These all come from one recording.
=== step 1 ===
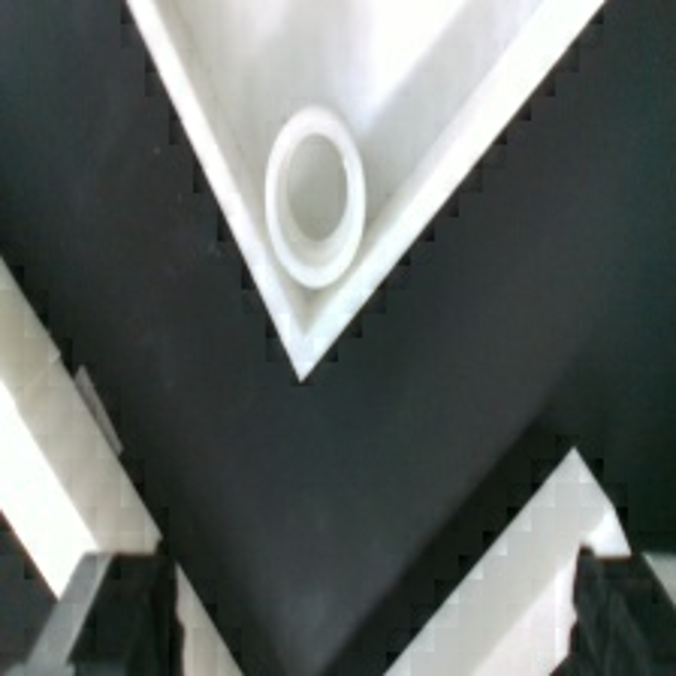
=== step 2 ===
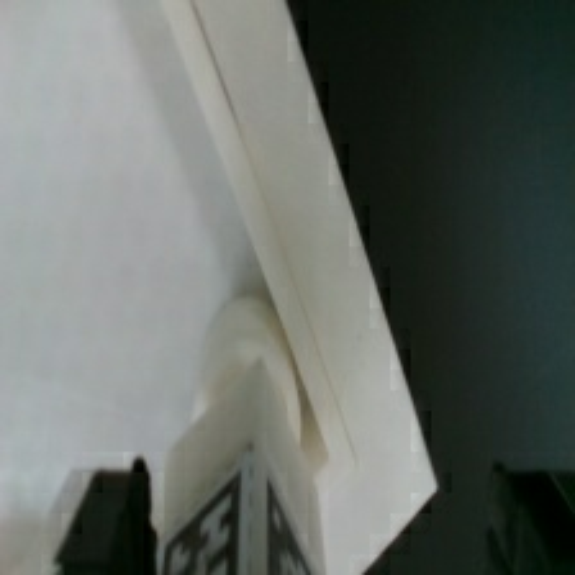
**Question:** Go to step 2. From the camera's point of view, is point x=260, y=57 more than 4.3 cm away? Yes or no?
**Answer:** Yes.

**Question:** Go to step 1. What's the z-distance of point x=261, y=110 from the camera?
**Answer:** Close to 17.6 cm.

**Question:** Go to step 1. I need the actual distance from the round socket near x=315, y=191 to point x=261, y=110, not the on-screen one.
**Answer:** 2.6 cm or so.

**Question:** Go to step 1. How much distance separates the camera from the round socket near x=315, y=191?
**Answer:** Around 18.1 cm.

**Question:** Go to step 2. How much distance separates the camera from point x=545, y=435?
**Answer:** I'd say 16.9 cm.

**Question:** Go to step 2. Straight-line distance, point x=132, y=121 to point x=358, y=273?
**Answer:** It comes to 7.7 cm.

